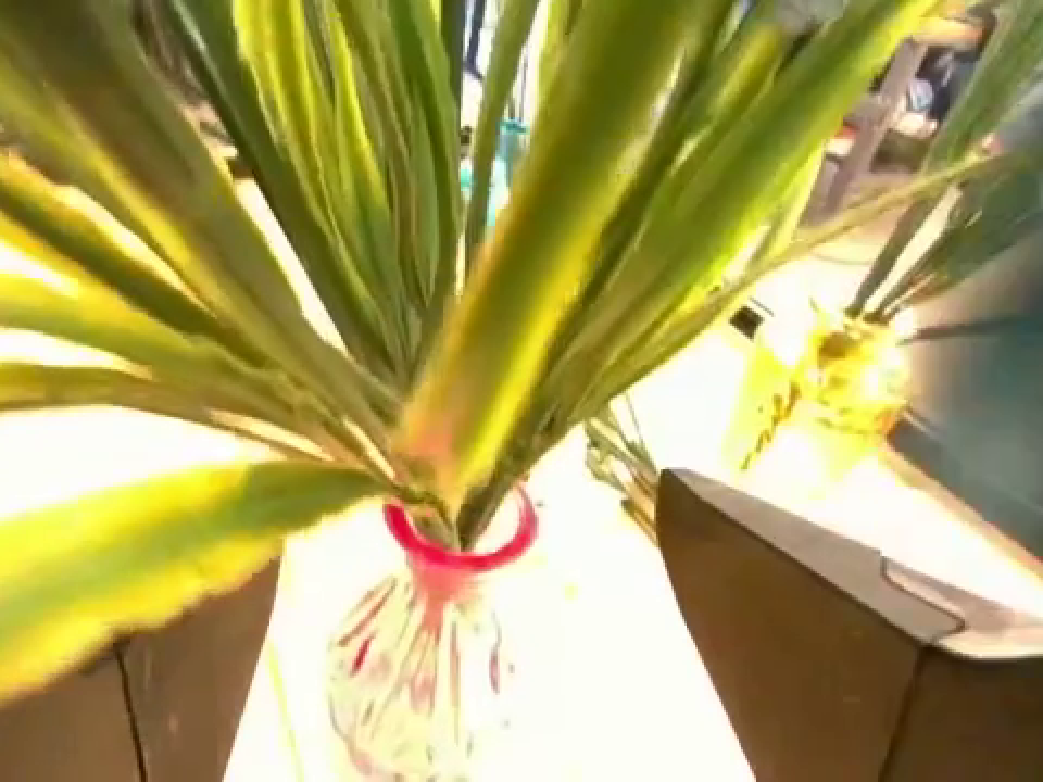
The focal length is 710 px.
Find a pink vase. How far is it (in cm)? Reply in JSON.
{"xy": [422, 702], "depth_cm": 18.2}
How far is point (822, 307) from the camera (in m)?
0.318
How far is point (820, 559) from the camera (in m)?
0.074
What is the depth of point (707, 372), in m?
0.443
